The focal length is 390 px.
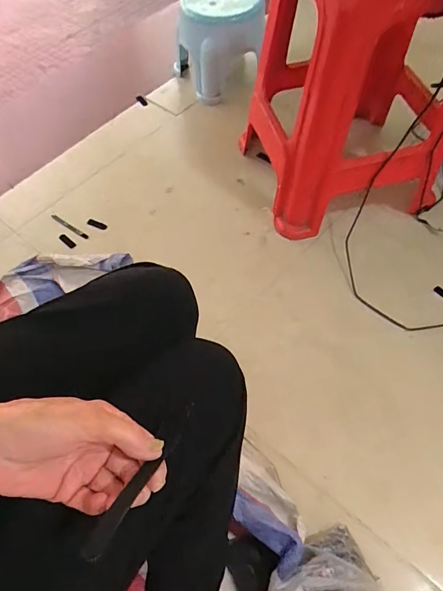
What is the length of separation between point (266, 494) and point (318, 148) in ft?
2.196

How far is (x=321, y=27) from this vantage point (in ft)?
2.528

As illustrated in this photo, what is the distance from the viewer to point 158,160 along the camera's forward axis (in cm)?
114.3

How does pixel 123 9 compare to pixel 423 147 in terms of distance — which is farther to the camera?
pixel 123 9

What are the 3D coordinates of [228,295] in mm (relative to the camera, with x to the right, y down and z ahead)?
(14, 13, 877)

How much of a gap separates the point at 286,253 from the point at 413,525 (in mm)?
616

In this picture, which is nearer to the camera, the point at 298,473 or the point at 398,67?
the point at 298,473

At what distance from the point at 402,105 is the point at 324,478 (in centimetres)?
99.0

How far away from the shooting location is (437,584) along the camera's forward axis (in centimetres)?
56.3

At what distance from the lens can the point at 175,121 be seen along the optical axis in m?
1.260

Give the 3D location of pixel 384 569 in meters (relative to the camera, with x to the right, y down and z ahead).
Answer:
(0.264, 0.448, 0.576)

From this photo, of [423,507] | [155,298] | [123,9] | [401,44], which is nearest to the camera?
[155,298]

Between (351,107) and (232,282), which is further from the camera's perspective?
(232,282)

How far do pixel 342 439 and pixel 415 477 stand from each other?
136 millimetres

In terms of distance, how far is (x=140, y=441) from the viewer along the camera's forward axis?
0.852ft

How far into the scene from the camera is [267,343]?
801mm

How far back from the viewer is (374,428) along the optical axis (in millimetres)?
711

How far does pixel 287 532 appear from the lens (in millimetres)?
531

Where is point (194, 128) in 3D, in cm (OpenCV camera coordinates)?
(-8.6, -47.6, 127.0)

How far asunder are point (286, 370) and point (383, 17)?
0.608m

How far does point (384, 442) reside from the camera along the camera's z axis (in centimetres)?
69.7

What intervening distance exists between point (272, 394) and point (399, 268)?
458mm

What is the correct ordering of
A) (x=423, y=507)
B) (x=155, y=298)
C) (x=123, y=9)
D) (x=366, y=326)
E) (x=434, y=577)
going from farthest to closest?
(x=123, y=9) → (x=366, y=326) → (x=423, y=507) → (x=434, y=577) → (x=155, y=298)
